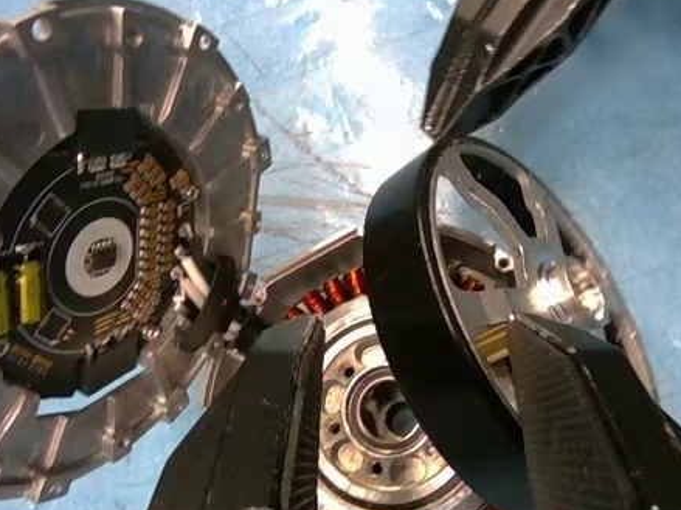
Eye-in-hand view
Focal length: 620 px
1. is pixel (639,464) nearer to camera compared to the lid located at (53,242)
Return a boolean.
True
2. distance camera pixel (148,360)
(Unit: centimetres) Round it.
Approximately 13 centimetres.
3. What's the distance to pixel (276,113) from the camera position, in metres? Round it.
Pixel (276,113) sits about 0.23 metres away.
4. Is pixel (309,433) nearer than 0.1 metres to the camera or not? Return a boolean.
True
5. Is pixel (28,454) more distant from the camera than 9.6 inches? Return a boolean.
False
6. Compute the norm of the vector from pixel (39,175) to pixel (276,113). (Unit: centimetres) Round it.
I'd say 14 centimetres.
